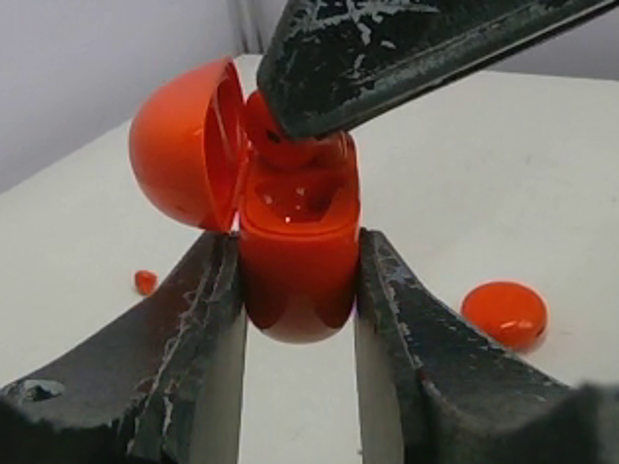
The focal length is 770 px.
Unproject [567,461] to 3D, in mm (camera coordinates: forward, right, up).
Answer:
(38, 12, -11)

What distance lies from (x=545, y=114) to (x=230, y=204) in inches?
24.31

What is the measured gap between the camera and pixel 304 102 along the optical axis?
0.382 feet

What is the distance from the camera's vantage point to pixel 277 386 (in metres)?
0.451

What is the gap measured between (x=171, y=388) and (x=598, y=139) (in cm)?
62.6

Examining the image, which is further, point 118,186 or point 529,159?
point 118,186

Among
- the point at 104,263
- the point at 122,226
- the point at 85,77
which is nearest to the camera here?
the point at 104,263

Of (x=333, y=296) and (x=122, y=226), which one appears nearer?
(x=333, y=296)

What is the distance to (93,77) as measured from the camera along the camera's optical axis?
32.33 inches

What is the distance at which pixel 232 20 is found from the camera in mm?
985

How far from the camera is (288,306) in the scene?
12.9 centimetres

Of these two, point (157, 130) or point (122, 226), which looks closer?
point (157, 130)

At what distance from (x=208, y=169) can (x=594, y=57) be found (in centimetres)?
74.0

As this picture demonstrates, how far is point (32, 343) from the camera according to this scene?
0.520 m

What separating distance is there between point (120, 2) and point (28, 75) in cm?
14.3

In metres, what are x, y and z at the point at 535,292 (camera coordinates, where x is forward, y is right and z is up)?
(0.485, 0.141, -0.037)

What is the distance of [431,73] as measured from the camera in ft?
0.380

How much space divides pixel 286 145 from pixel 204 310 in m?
0.043

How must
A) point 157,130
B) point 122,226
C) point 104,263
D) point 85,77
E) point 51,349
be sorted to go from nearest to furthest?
point 157,130
point 51,349
point 104,263
point 122,226
point 85,77

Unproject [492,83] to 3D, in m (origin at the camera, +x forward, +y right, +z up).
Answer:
(0.777, 0.187, 0.152)

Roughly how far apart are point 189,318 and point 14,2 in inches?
28.33

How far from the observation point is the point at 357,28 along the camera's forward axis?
115 millimetres

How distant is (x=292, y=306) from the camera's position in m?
0.129
